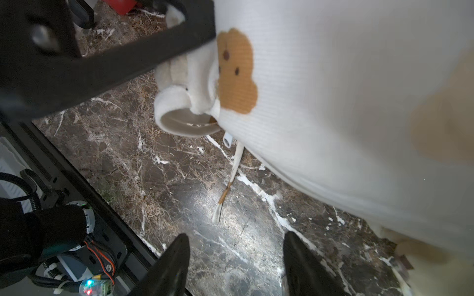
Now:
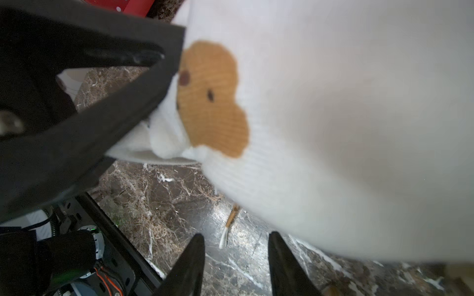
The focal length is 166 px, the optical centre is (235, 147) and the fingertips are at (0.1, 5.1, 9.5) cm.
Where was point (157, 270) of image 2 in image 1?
[149, 245]
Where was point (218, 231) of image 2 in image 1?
[210, 213]
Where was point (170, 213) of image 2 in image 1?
[164, 193]
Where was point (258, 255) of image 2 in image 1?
[246, 235]
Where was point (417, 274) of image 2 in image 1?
[374, 254]
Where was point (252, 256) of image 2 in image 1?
[240, 235]
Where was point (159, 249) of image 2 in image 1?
[152, 227]
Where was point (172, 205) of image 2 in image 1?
[166, 187]
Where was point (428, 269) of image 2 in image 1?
[383, 250]
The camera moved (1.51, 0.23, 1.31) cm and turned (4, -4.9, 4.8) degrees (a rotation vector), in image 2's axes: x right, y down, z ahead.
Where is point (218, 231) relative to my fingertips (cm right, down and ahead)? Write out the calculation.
In image 1: (210, 213)
Lens distortion: small
Corrected for the turn = (210, 213) rotated by (-4, 4.9, -4.8) degrees = (230, 228)
Parallax in x = 230 - 218 = 12 px
Pixels from centre = 230 - 235 = -5 px
Depth = (focal length * move right - pixels from centre * move ahead) / parallax = (166 * 1.51 - (-5) * 1.31) / 12 = (250.66 - (-6.55)) / 12 = 257.21 / 12 = 21.4 cm
Right of the camera ~ -2.2 cm
Down from the camera ~ 10.2 cm
From the fingertips = (right, down, depth) - fingertips = (-2.2, 10.2, 21.4) - (0.1, 5.1, 9.5) = (-2.3, 5.1, 11.9) cm
Between the fingers? no
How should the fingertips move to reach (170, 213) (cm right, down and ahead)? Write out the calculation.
In image 1: (164, 193)
Lens distortion: small
Corrected for the turn = (164, 193) rotated by (-4, 4.9, -4.8) degrees = (183, 209)
Parallax in x = 183 - 170 = 13 px
Pixels from centre = 183 - 235 = -52 px
Depth = (focal length * move right - pixels from centre * move ahead) / parallax = (166 * 1.51 - (-52) * 1.31) / 13 = (250.66 - (-68.12)) / 13 = 318.78 / 13 = 24.5 cm
Right of the camera ~ -9.5 cm
Down from the camera ~ 9.0 cm
From the fingertips = (right, down, depth) - fingertips = (-9.5, 9.0, 24.5) - (0.1, 5.1, 9.5) = (-9.6, 3.9, 15.0) cm
Between the fingers? no
